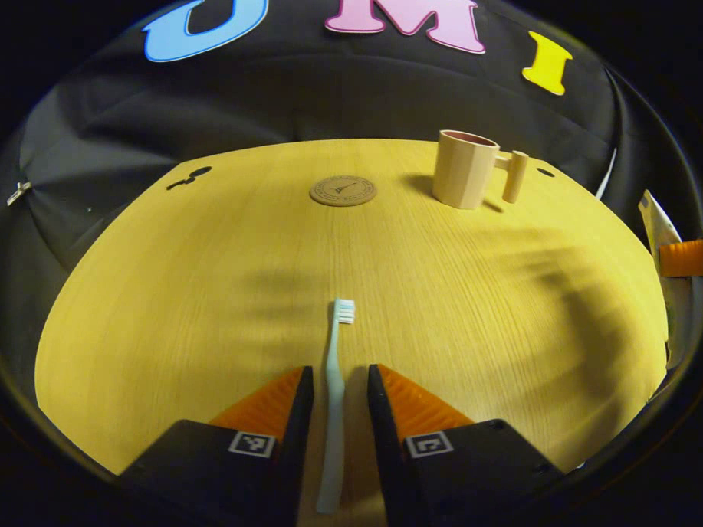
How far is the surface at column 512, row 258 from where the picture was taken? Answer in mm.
218
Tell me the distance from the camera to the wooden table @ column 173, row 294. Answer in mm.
189
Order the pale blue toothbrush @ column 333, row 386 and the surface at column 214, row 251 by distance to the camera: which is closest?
pale blue toothbrush @ column 333, row 386
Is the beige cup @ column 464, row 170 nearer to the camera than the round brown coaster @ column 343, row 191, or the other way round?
beige cup
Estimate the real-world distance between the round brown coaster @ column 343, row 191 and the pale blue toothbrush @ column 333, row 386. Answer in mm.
274
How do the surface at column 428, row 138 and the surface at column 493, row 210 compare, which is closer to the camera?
surface at column 493, row 210
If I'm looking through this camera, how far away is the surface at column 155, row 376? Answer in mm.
125
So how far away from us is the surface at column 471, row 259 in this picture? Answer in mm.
219
